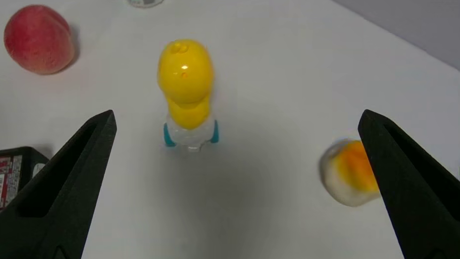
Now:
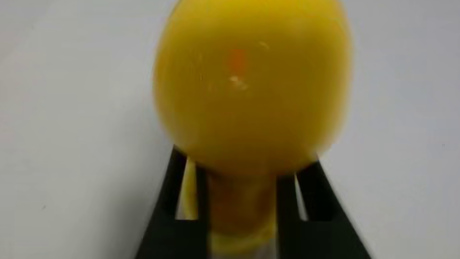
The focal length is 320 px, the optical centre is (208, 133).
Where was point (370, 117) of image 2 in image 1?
[279, 75]
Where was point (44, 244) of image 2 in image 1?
[123, 127]
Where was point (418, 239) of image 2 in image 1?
[291, 127]
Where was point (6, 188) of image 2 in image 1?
[104, 106]
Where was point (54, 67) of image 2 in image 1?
[120, 51]
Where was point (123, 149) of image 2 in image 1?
[156, 89]
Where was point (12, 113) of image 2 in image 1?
[102, 73]
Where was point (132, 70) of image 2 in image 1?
[159, 52]
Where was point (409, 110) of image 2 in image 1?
[300, 71]
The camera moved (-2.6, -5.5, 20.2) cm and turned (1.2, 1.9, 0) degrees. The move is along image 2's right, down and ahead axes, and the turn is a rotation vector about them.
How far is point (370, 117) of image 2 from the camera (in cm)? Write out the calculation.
Match in image 1: (279, 75)
Lens distortion: small
With the camera's turn undone = (279, 75) rotated by (-1.2, -1.9, 0) degrees = (268, 82)
Parallax in x = 268 − 370 = -102 px
Pixels from centre = 268 − 208 = 60 px
Depth = (focal length × move right − pixels from centre × move ahead) / parallax = (320 × (-2.6) − 60 × 20.2) / (-102) = (-832 − 1212) / (-102) = -2044 / (-102) = 20.0 cm
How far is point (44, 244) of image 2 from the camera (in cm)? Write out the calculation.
Match in image 1: (123, 127)
Lens distortion: small
With the camera's turn undone = (123, 127) rotated by (-1.2, -1.9, 0) degrees = (112, 134)
Parallax in y = 134 − 244 = -110 px
Pixels from centre = 134 − 133 = 1 px
Depth = (focal length × move down − pixels from centre × move ahead) / parallax = (320 × (-5.5) − 1 × 20.2) / (-110) = (-1760 − 20.2) / (-110) = -1780.2 / (-110) = 16.2 cm
